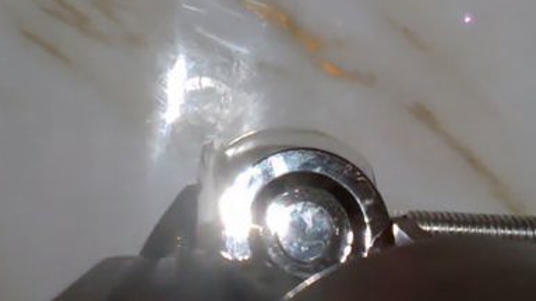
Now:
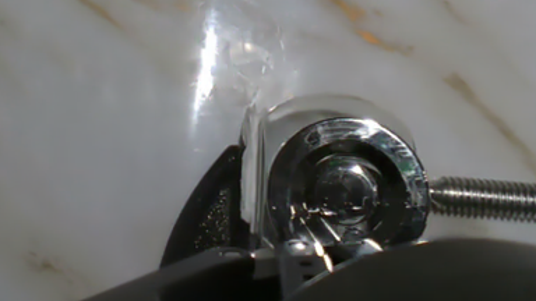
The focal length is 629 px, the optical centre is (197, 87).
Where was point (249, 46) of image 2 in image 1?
[206, 80]
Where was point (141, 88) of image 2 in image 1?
[94, 127]
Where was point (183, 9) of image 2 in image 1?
[137, 43]
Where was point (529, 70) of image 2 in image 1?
[494, 97]
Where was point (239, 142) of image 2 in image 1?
[196, 181]
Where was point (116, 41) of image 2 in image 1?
[67, 78]
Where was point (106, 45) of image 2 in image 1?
[57, 83]
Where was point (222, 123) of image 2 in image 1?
[179, 161]
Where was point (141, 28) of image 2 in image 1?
[93, 64]
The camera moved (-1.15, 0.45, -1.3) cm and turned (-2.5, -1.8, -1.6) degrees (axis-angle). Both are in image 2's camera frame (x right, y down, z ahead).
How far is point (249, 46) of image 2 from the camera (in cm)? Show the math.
Same point in image 1: (206, 80)
Lens distortion: small
With the camera's turn undone = (206, 80) rotated by (2.5, 1.8, 1.6) degrees = (226, 53)
Parallax in x = 226 - 249 = -23 px
Pixels from centre = 226 - 197 = 29 px
Depth = (focal length * move right - pixels from centre * move ahead) / parallax = (629 * (-1.15) - 29 * (-1.3)) / (-23) = (-723.35 - (-37.7)) / (-23) = -685.65 / (-23) = 29.8 cm
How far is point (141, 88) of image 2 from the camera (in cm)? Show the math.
Same point in image 1: (94, 127)
Lens distortion: small
With the camera's turn undone = (94, 127) rotated by (2.5, 1.8, 1.6) degrees = (114, 97)
Parallax in x = 114 - 141 = -27 px
Pixels from centre = 114 - 197 = -83 px
Depth = (focal length * move right - pixels from centre * move ahead) / parallax = (629 * (-1.15) - (-83) * (-1.3)) / (-27) = (-723.35 - 107.9) / (-27) = -831.25 / (-27) = 30.8 cm
